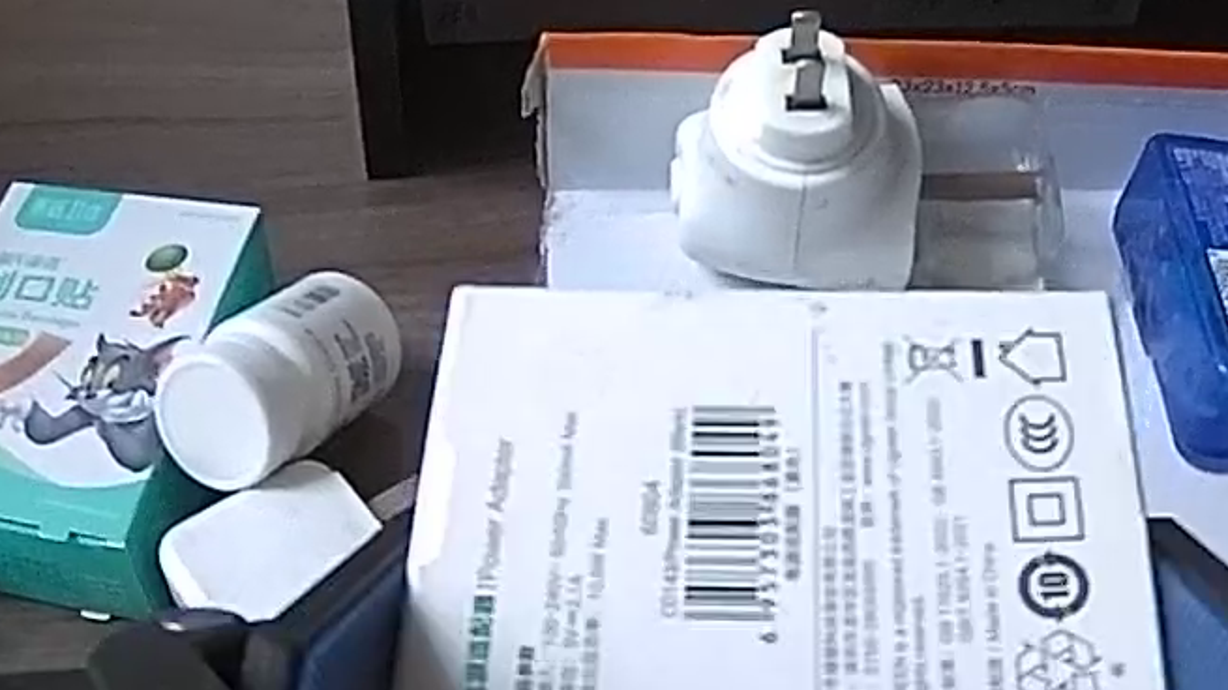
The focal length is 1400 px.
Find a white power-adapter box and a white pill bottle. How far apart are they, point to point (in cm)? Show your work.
White power-adapter box: pixel (743, 570), depth ≈ 13.0 cm
White pill bottle: pixel (242, 402), depth ≈ 25.3 cm
Offset in the image plane ≈ 10.0 cm
Depth offset = 25.3 − 13.0 = 12.3 cm
Total distance = √(offset in the image plane² + depth offset²) = √(10.0² + 12.3²) = 15.9 cm
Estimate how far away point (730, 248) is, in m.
0.33
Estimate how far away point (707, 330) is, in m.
0.15
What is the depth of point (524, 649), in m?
0.12
